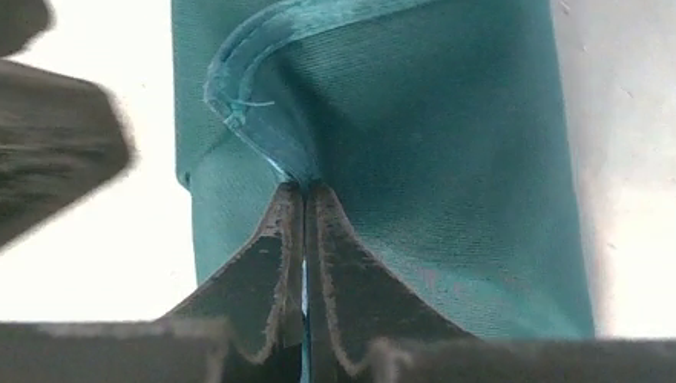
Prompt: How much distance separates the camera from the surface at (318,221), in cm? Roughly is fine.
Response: 12 cm

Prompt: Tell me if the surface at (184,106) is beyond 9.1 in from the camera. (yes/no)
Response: no

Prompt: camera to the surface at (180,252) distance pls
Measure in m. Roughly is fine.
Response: 0.18 m

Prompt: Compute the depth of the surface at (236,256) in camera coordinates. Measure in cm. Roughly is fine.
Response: 10 cm

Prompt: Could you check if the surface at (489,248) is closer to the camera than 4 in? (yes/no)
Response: no

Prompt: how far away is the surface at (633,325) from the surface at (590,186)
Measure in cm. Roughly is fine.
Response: 4 cm

